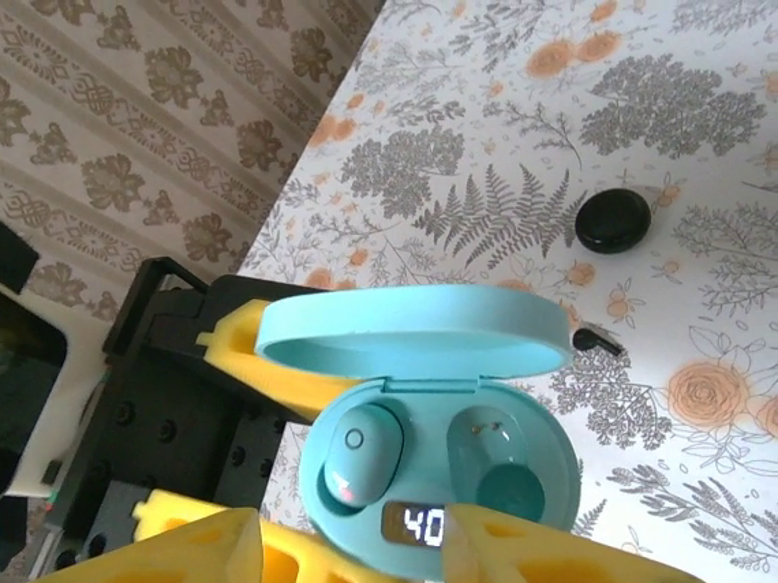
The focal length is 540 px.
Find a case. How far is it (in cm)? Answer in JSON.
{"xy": [430, 348], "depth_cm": 10.4}
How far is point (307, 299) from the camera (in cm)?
9.2
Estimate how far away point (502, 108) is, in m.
0.495
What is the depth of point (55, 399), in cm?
14.3
